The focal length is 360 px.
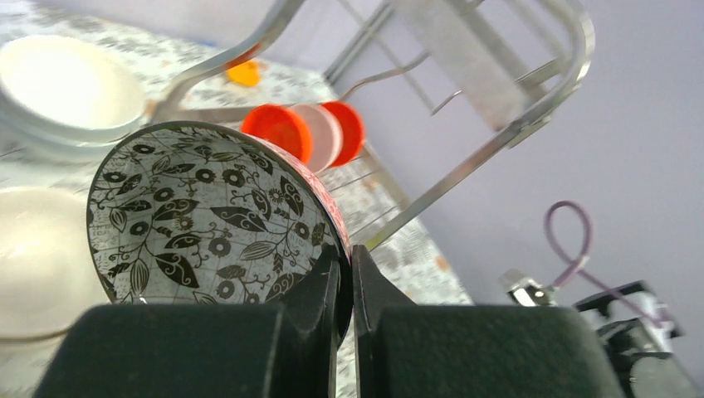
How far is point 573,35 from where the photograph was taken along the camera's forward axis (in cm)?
20.9

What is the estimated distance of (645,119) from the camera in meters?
0.625

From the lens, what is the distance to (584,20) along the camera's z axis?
20.7 centimetres

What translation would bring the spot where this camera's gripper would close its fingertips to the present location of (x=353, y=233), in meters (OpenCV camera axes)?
(0.001, 0.036, 0.498)

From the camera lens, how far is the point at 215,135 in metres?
0.136

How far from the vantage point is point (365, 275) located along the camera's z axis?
0.104m

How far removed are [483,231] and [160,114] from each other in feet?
2.248

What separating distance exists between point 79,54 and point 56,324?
0.272 metres

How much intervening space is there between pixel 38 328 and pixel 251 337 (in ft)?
1.194

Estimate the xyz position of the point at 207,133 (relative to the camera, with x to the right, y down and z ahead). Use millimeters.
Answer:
(-56, -26, 136)

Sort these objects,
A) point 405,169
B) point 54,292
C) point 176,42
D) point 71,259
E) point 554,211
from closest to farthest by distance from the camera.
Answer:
1. point 54,292
2. point 71,259
3. point 176,42
4. point 554,211
5. point 405,169

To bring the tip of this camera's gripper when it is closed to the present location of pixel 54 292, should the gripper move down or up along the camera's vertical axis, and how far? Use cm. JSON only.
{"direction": "down", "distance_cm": 6.0}

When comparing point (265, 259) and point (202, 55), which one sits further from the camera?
point (202, 55)

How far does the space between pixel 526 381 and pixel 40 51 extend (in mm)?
476

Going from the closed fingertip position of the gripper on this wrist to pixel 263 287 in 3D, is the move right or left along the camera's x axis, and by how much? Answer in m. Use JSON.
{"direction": "left", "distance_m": 0.044}

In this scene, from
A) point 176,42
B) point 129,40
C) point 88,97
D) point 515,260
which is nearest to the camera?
point 88,97

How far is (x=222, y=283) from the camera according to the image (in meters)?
0.181

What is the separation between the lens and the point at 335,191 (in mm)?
689

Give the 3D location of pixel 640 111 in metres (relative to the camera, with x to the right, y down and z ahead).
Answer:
(0.510, -0.163, 0.627)

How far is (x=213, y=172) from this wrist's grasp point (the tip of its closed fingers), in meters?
0.072

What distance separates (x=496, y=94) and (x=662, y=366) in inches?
12.22

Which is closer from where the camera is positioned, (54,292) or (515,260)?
(54,292)

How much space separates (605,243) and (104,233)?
0.804 m

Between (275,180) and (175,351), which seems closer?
(175,351)

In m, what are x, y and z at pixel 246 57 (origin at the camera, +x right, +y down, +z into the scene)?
(-0.098, -0.134, 0.326)

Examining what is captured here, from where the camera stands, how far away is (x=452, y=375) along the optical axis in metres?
0.030

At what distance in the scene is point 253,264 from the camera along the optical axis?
182 millimetres
